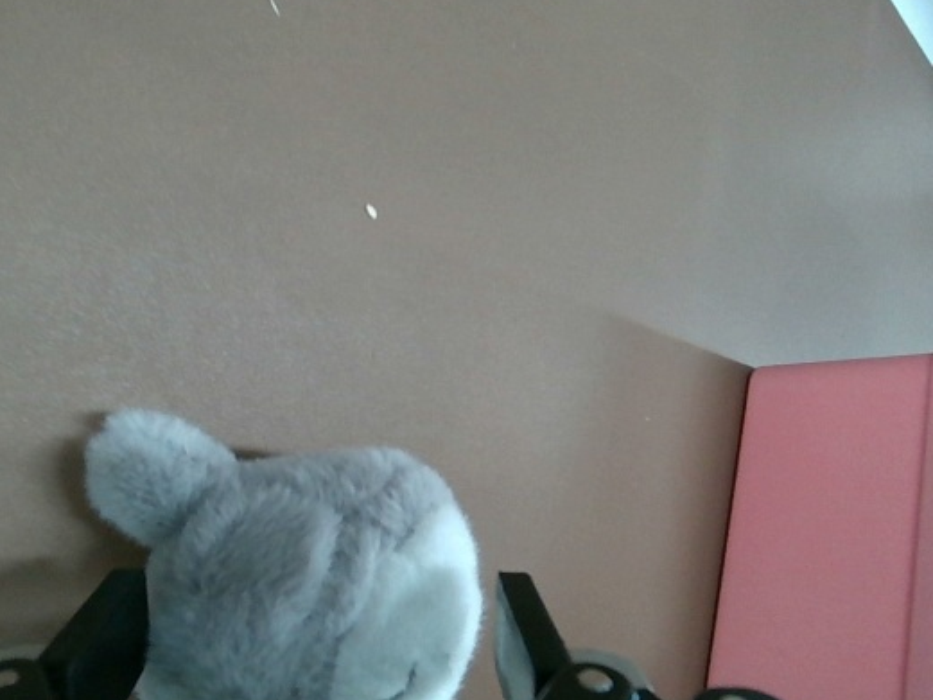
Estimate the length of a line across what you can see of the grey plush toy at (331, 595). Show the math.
True size ≈ 7.4 cm
Edges: (148, 595), (481, 595)
Size in the image = 481 − 148 = 333 px
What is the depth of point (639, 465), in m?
0.320
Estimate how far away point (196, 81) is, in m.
0.186
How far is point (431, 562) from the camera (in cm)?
15.0
